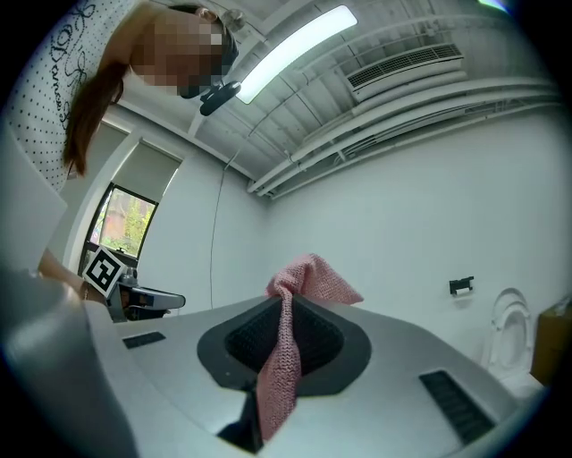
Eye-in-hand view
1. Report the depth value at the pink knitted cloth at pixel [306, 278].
Close to 11.7 centimeters.
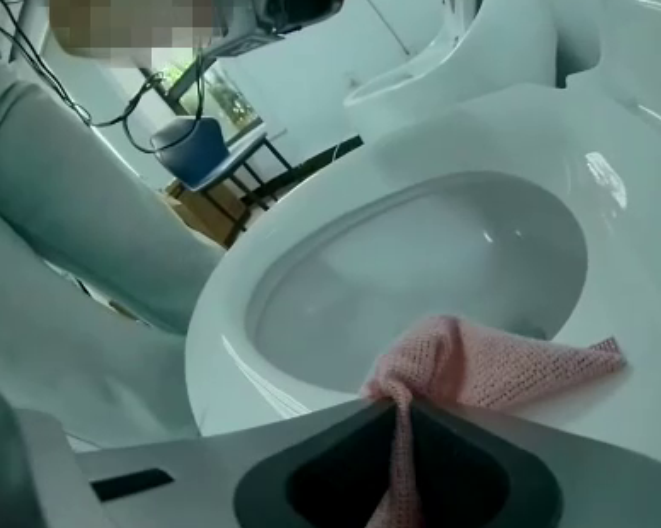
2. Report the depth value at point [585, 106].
Close to 12.6 centimeters.
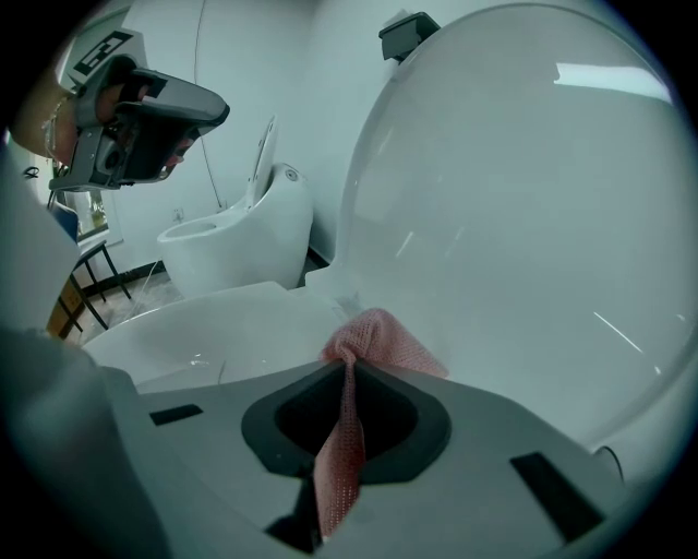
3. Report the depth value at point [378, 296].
Close to 19.4 centimeters.
